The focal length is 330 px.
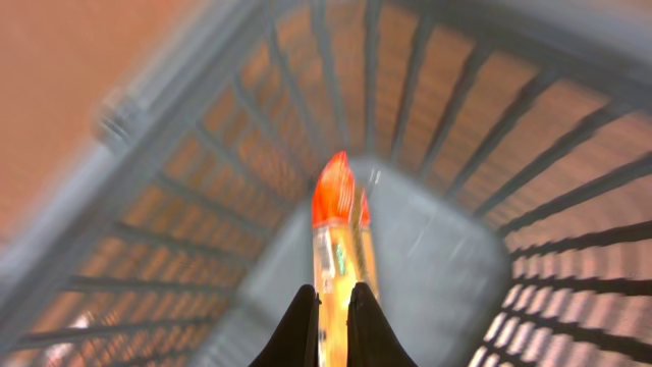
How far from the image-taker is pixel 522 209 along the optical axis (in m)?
0.280

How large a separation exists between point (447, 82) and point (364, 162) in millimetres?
184

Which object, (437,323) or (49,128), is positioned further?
(49,128)

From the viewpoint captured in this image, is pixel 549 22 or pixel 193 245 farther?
pixel 193 245

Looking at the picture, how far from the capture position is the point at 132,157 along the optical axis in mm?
166

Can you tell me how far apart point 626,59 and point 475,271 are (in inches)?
9.96

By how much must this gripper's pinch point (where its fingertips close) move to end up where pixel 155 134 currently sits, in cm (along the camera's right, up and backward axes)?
(-8.9, 6.0, -7.6)

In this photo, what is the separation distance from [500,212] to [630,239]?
0.115 m

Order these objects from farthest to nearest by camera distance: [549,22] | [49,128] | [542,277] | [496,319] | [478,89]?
1. [49,128]
2. [496,319]
3. [542,277]
4. [478,89]
5. [549,22]

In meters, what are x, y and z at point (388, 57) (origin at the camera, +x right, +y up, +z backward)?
(0.044, 0.092, -0.240)

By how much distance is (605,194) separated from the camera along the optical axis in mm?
199

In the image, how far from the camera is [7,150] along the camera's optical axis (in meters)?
0.352

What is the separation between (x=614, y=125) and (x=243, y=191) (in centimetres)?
24.0

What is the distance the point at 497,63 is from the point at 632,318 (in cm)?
15.6

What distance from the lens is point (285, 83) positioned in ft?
0.777

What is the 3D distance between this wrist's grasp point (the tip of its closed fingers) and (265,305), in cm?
29.5

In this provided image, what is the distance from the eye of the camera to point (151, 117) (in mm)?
165

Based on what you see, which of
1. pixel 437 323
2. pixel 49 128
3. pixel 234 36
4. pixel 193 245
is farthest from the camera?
pixel 49 128

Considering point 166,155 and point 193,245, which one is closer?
point 166,155

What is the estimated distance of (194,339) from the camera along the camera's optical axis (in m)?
0.334

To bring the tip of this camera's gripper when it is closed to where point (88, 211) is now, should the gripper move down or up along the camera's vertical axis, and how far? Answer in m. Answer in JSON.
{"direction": "up", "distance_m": 0.020}

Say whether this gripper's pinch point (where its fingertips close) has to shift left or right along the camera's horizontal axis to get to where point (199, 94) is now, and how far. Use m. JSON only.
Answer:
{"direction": "left", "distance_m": 0.070}

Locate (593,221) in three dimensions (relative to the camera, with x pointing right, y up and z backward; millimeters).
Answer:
(177, -25, -218)

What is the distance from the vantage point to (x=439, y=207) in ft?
1.210

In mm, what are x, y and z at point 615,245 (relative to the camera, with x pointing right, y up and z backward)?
(179, -38, -204)

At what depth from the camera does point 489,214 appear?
0.324 m

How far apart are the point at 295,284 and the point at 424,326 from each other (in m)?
0.142
